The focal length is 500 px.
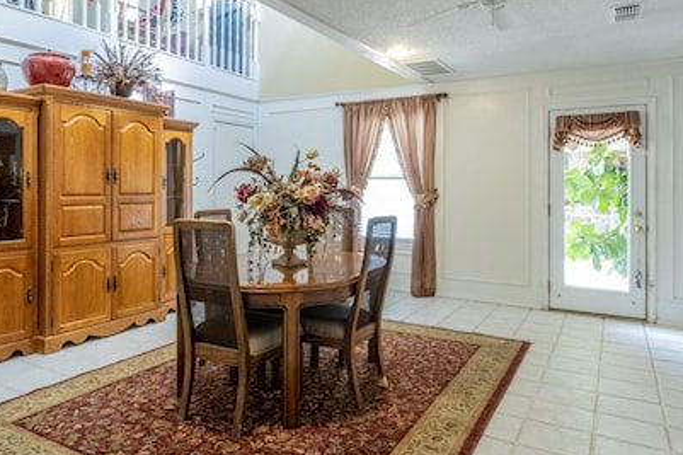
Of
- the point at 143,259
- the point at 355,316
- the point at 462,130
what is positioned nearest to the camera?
the point at 355,316

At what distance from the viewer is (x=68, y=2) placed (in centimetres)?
414

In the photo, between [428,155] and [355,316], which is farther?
[428,155]

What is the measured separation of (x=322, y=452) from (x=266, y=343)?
22.8 inches

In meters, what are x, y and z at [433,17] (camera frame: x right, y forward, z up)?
(0.65, 3.58, 1.50)

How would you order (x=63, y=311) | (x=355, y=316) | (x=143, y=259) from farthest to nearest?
(x=143, y=259), (x=63, y=311), (x=355, y=316)

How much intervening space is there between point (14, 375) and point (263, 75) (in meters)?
4.74

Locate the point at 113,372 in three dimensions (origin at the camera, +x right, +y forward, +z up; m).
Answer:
(-1.52, 3.25, -0.95)

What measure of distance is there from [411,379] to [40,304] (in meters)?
2.69

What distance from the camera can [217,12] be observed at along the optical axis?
5978 millimetres

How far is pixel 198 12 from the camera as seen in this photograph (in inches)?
225

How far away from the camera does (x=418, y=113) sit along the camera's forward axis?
19.2 ft

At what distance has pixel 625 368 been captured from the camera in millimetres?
3818

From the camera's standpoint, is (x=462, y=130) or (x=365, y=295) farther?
(x=462, y=130)

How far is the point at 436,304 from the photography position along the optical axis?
18.2 ft

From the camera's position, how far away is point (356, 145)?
6129mm

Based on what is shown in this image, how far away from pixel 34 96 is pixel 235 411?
8.76 ft

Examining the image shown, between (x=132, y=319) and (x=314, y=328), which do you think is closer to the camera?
(x=314, y=328)

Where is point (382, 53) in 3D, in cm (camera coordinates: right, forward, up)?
(36, 453, 158)

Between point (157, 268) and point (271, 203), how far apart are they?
1959mm

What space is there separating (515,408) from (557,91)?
11.6 ft

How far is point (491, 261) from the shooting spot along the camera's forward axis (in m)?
5.69

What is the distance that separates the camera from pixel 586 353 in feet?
13.5
